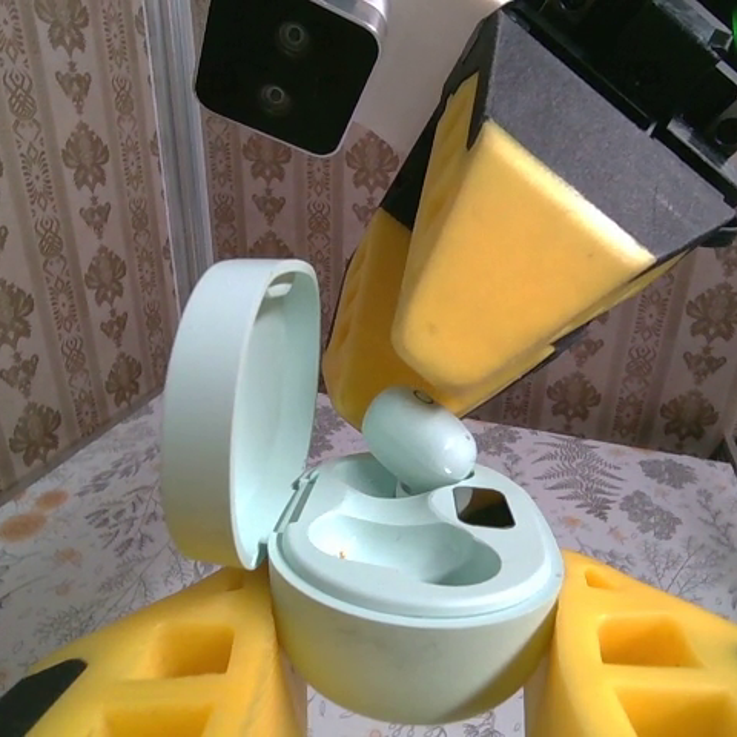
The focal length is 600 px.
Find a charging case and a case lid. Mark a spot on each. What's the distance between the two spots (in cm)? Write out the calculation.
Charging case: pixel (412, 616), depth ≈ 7.1 cm
Case lid: pixel (235, 406), depth ≈ 7.2 cm
Gap in the image plane ≈ 3.3 cm
Depth gap = 7.2 - 7.1 = 0.1 cm
Distance = √(gap in the image plane² + depth gap²) = √(3.3² + 0.1²) = 3.3 cm
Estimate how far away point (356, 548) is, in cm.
9.0
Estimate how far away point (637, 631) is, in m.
0.078
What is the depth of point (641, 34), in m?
0.120
